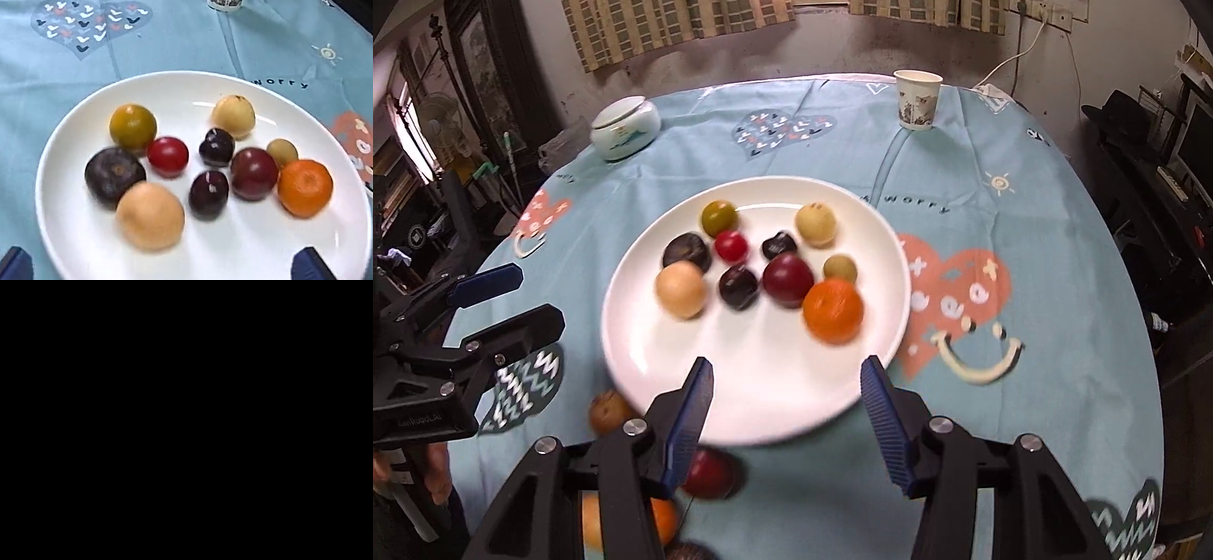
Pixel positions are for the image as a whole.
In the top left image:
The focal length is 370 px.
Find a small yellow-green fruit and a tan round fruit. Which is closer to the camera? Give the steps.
Small yellow-green fruit: at (282, 151), depth ≈ 29.8 cm
Tan round fruit: at (149, 216), depth ≈ 23.7 cm
Compare the depths: 23.7 < 29.8
Closer to the camera: tan round fruit
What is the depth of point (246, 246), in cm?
26.2
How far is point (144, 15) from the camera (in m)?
0.490
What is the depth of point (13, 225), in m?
0.255
